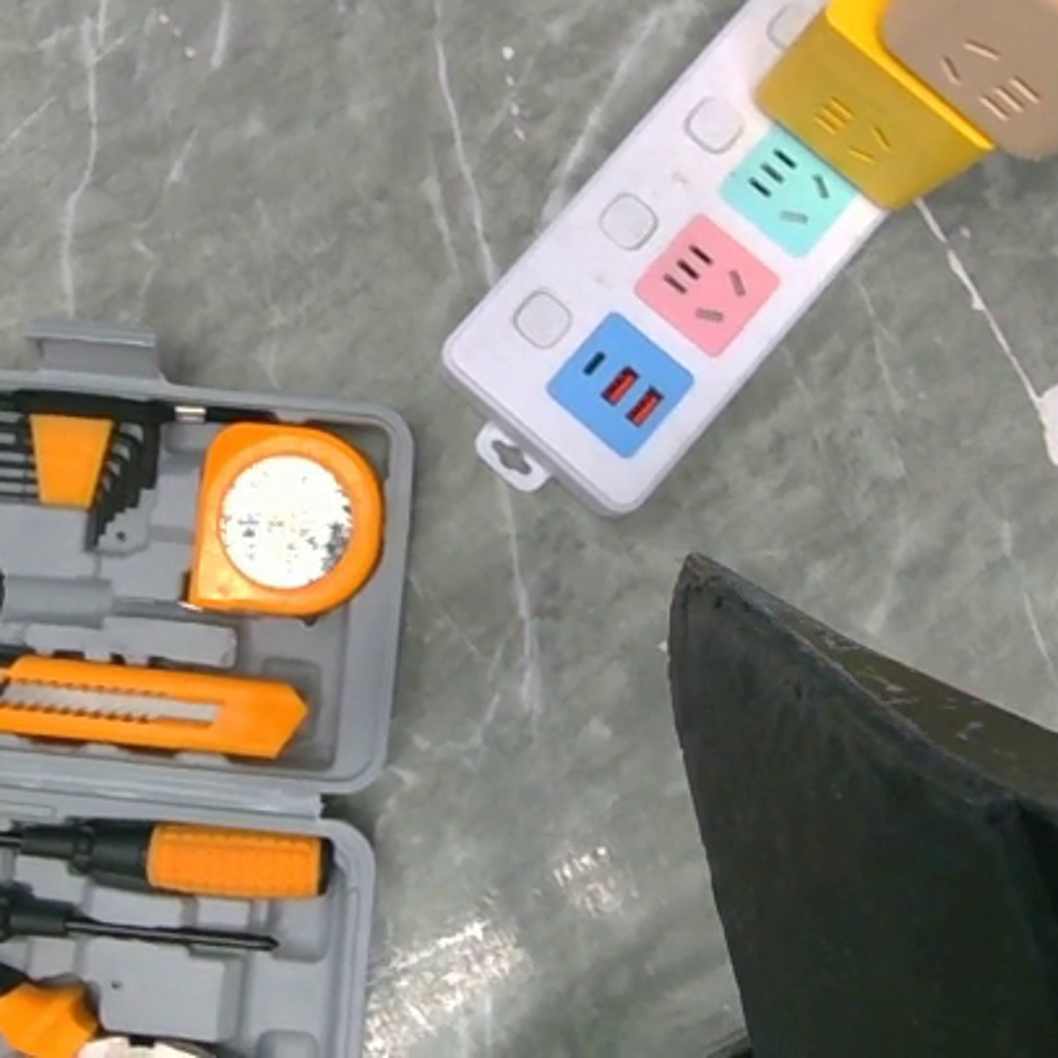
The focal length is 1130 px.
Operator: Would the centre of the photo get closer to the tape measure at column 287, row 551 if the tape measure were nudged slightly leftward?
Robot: no
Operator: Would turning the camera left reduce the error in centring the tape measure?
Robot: yes
